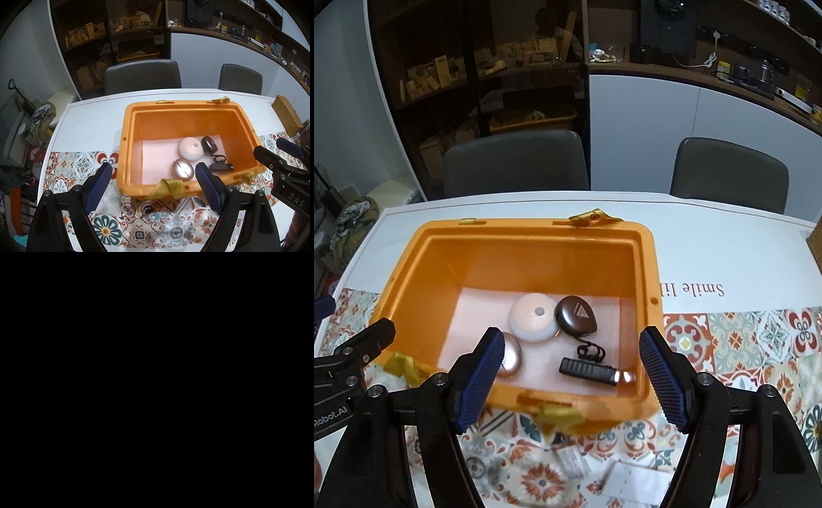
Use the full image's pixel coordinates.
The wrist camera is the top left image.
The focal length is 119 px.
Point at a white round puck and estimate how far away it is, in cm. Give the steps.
Position in the image: (191, 148)
Endpoints: (187, 137), (193, 161)
Apparent size = √((193 - 187)² + (161 - 137)²) = 25 px
Real size ≈ 6.7 cm
Distance = focal length × real size / apparent size = 119 × 6.7 / 25 = 31.9 cm
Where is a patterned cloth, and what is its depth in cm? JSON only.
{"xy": [77, 166], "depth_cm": 32.7}
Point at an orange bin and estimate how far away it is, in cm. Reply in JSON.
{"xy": [182, 105], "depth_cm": 26.0}
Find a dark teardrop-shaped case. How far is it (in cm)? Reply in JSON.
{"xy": [208, 142], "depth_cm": 29.7}
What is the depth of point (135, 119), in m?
0.260
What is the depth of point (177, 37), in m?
0.596
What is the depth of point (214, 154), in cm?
32.0
